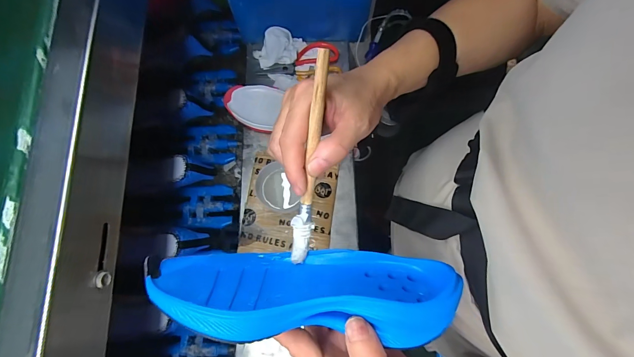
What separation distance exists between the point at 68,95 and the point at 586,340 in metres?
0.42

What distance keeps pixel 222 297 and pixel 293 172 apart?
110mm

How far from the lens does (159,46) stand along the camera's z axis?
0.74m

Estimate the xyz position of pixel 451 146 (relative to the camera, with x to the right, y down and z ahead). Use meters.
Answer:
(0.156, -0.037, 0.368)

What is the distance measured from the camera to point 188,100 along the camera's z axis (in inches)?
26.28

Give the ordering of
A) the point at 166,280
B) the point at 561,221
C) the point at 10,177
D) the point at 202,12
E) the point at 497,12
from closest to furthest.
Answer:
1. the point at 561,221
2. the point at 166,280
3. the point at 10,177
4. the point at 497,12
5. the point at 202,12

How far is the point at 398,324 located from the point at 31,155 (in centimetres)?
33.6

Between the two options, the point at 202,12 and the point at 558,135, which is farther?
the point at 202,12

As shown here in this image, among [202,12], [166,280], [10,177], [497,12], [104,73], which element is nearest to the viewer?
[166,280]

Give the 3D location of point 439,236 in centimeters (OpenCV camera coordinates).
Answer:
(11.7, 5.5, 30.1)

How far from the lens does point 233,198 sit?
2.314 feet

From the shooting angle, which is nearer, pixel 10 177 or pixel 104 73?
pixel 10 177

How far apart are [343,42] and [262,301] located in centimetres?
66.7

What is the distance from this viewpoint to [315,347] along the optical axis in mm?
254

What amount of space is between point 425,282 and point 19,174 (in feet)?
1.18

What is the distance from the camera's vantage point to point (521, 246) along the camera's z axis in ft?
0.74

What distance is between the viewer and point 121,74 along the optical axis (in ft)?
2.14

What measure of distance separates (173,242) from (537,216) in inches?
22.42

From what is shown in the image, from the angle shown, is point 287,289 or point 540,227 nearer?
point 540,227

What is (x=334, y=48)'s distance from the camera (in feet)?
2.46

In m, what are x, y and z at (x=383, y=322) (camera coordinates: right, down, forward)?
(0.049, 0.105, 0.230)

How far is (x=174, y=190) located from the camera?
70.5cm

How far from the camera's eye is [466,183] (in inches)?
11.65
